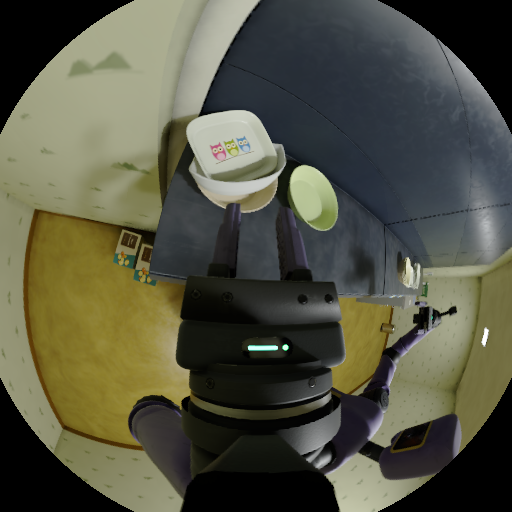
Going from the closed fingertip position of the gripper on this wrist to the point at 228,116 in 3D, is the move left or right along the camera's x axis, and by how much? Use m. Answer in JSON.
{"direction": "left", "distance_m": 0.051}

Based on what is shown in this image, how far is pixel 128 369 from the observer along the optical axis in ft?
3.291

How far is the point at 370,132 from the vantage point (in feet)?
0.794

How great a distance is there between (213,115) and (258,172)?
0.435 ft

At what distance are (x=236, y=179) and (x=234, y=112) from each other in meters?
0.133

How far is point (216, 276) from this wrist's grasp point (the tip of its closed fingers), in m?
0.066

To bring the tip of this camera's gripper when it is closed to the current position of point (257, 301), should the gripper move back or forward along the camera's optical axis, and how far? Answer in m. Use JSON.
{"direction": "back", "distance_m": 0.059}

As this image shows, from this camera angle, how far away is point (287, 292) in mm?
70

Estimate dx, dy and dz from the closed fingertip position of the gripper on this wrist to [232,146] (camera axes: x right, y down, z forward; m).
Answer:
(-0.043, -0.159, 0.129)

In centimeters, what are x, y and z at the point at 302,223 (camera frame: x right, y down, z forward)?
(11.1, -7.8, 39.4)

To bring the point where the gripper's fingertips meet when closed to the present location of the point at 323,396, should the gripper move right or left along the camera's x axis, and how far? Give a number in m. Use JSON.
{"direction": "right", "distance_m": 0.021}

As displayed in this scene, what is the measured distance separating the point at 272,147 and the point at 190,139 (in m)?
0.155

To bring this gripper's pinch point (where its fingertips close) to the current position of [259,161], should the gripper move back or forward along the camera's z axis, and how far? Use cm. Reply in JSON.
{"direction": "forward", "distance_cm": 16.3}

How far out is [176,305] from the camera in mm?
1304

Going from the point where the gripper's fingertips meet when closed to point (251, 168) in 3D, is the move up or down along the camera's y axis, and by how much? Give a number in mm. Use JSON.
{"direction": "up", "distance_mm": 126}

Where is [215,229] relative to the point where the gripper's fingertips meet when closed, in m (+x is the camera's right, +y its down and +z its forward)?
(-0.074, -0.015, 0.169)

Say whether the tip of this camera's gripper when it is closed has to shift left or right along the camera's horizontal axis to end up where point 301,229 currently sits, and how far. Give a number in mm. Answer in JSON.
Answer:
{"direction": "right", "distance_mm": 105}

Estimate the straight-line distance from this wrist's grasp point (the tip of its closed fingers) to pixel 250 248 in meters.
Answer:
0.200

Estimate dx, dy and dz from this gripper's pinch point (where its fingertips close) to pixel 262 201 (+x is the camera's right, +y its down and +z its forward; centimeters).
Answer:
(1.0, -6.9, 18.1)

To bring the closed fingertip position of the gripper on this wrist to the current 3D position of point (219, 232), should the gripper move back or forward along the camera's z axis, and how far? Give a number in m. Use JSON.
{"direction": "back", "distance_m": 0.027}
